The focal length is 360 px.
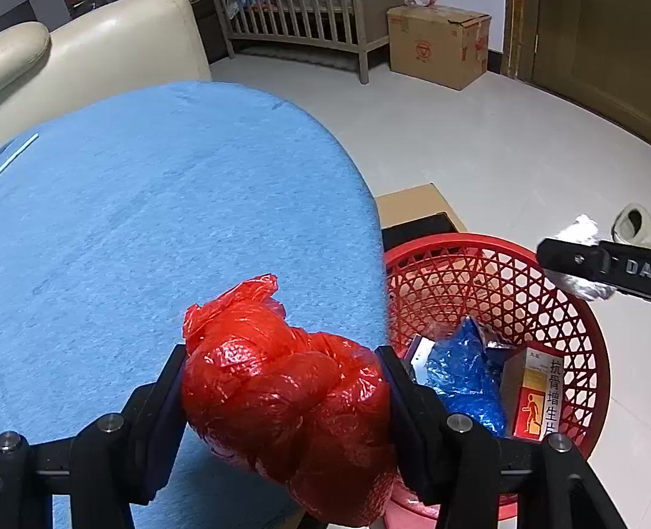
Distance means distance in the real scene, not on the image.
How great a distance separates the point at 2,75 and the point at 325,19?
1.697 meters

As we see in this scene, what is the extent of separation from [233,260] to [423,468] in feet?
0.730

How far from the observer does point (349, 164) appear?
32.8cm

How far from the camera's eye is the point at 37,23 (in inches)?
18.75

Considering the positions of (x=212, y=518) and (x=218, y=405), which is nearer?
(x=218, y=405)

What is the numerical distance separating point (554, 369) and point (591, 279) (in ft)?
0.402

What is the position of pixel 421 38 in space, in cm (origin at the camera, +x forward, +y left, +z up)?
(158.8, -54.1, 117.0)

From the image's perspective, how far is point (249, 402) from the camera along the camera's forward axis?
0.274ft

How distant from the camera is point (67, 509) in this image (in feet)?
0.477

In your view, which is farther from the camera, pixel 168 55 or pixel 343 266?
pixel 168 55

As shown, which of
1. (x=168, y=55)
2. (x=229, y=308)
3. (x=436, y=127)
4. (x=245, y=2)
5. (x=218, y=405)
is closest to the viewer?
(x=218, y=405)

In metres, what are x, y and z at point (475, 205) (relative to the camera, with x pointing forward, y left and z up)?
(1.154, -0.514, 0.197)

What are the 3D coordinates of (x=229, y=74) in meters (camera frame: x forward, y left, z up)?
(2.156, 0.622, 1.291)

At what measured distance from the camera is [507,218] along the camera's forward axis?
1.104 meters

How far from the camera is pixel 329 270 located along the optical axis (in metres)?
0.253

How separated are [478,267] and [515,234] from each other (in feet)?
2.834

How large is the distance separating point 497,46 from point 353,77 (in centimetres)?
93.0

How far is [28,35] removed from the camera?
0.449 meters

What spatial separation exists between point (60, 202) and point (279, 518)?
420mm

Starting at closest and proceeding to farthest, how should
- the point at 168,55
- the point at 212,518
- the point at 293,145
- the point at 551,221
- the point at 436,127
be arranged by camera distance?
the point at 212,518 < the point at 293,145 < the point at 168,55 < the point at 551,221 < the point at 436,127

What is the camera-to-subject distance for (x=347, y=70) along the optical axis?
193.9 centimetres

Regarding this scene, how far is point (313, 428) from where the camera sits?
0.084 meters
